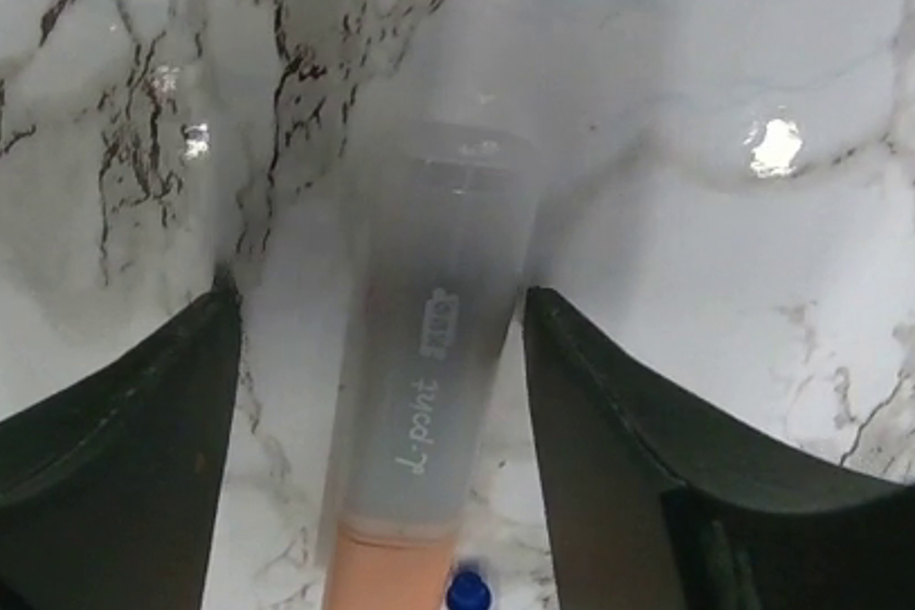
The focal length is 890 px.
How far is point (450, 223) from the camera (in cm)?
12.9
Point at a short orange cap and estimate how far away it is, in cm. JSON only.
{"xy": [387, 581], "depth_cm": 16.3}
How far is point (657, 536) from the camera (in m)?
0.069
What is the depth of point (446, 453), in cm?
14.9
